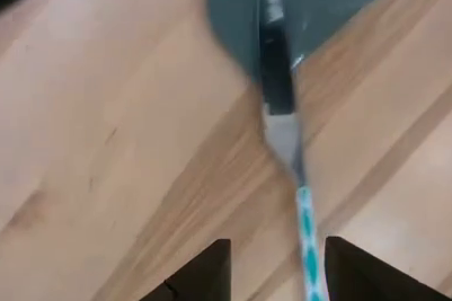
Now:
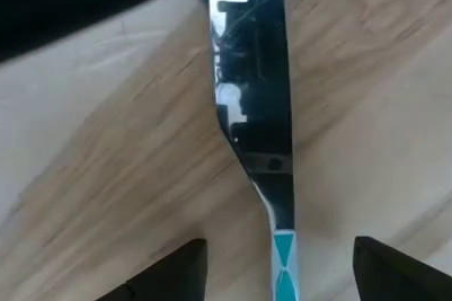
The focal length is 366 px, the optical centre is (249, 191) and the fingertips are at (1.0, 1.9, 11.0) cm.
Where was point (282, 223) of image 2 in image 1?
[300, 183]
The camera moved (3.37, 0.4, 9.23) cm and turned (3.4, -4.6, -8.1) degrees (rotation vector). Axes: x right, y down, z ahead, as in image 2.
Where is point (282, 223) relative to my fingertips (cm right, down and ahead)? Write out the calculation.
Match in image 1: (300, 183)
Lens distortion: small
Corrected for the turn = (300, 183) rotated by (-3.4, 4.6, 8.1) degrees = (329, 214)
Disparity in x = 329 − 282 = 47 px
Pixels from centre = 329 − 249 = 80 px
Depth = (focal length × move right − pixels from centre × move ahead) / disparity = (366 × 3.37 − 80 × 9.23) / 47 = (1233.42 − 738.4) / 47 = 495.02 / 47 = 10.5 cm
Right of the camera = (x − centre x) × depth / focal length = (282 − 249) × 10.5 / 366 = 0.9 cm
Down from the camera = (y − centre y) × depth / focal length = (223 − 191) × 10.5 / 366 = 0.9 cm
Offset = (right, down, depth) − fingertips = (0.9, 0.9, 10.5) − (1.0, 1.9, 11.0) = (-0.1, -1.0, -0.5) cm
Between the fingers? maybe
